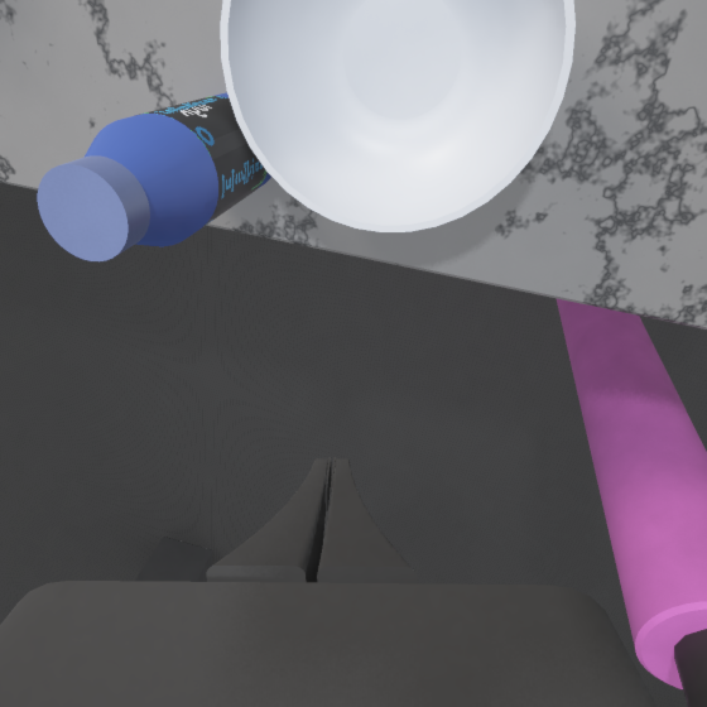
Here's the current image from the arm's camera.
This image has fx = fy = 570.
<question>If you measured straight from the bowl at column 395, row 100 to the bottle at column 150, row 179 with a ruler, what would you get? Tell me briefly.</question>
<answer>~0.12 m</answer>
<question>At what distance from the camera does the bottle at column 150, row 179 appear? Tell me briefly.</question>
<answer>Estimated at 0.18 m.</answer>
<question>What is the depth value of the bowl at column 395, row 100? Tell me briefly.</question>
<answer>Estimated at 0.25 m.</answer>
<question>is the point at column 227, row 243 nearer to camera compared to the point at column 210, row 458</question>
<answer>Yep</answer>
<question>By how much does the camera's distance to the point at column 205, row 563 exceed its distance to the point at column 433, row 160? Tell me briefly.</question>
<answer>Around 1.54 m deeper.</answer>
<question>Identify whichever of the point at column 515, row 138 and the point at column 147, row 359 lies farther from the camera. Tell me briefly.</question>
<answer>The point at column 147, row 359 lies farther out.</answer>
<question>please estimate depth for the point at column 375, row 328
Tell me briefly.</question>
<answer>Roughly 1.31 m from the viewpoint.</answer>
